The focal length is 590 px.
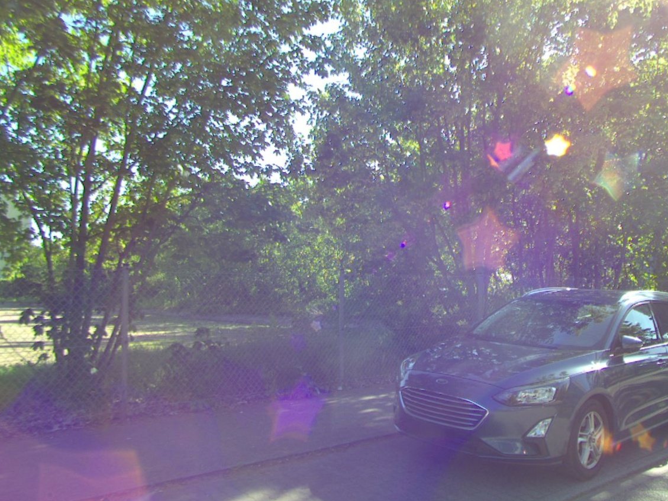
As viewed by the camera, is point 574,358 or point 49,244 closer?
point 574,358

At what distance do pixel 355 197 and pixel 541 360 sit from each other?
6.42m

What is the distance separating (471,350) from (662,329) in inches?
85.2

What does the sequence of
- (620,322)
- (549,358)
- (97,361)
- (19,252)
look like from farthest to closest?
(19,252) > (97,361) > (620,322) > (549,358)

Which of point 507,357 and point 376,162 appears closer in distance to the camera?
point 507,357

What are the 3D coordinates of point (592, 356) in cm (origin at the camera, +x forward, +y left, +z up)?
(473, -213, -84)

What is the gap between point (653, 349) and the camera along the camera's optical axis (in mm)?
5453

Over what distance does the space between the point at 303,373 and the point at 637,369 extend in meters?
3.82

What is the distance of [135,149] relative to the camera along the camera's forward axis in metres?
7.82

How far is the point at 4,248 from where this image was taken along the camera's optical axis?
907 centimetres

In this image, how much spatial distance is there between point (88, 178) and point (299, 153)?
3047 millimetres

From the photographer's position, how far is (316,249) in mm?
31211

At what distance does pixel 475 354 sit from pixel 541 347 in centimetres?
57

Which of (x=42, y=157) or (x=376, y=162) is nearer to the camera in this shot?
(x=42, y=157)

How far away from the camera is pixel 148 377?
23.1ft

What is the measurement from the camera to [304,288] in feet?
106

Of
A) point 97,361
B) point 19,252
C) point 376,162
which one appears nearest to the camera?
point 97,361

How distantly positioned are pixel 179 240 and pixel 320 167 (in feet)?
9.46

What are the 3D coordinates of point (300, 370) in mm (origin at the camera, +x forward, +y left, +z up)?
(7421, 417, -1471)

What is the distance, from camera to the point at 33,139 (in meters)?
7.97

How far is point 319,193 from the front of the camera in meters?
12.0

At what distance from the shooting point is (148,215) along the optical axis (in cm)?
799

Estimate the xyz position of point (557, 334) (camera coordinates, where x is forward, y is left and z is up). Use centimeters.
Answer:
(525, -203, -74)
